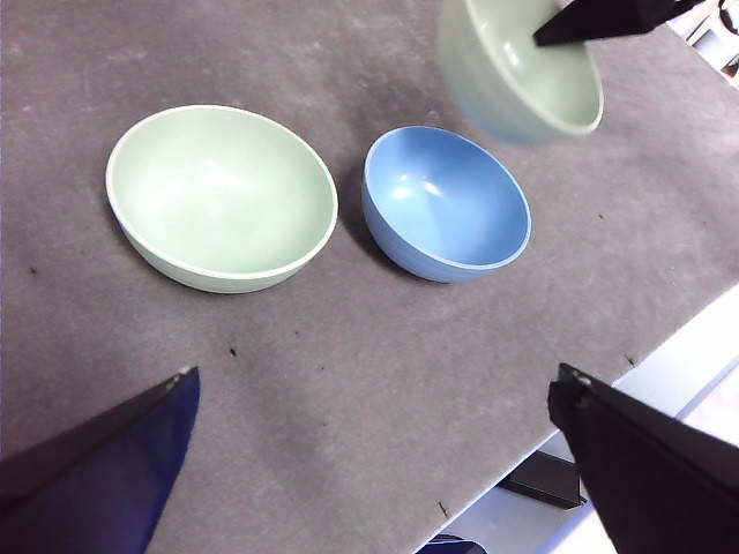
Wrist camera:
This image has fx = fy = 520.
What distance separates the green bowl at [222, 195] from the camera?
A: 27 cm
B: 53 cm
C: 38 cm
D: 19 cm
-> C
What's the depth to the blue bowl at [447, 203]?
A: 24 cm
B: 13 cm
C: 45 cm
-> C
How much further from the camera does the point at [561, 32] appear to be than the point at [670, 474]?
A: 21 cm
B: 31 cm
-> B
Give me the direct distance from the blue bowl at [447, 203] to the green bowl at [222, 195].
A: 19 cm
B: 12 cm
-> A
Which one is farther, camera-wise: the point at [341, 327] or the point at [372, 128]?
A: the point at [341, 327]
B: the point at [372, 128]
-> B
Find the depth of the point at [62, 140].
A: 37 cm
B: 18 cm
C: 75 cm
D: 9 cm
-> A
Given the point at [291, 421] and the point at [579, 214], return the one closer to the camera.
A: the point at [291, 421]
B: the point at [579, 214]
-> A
In the actual world, the point at [372, 128] is how far from the point at [62, 140]?
A: 39 cm
B: 25 cm
-> B
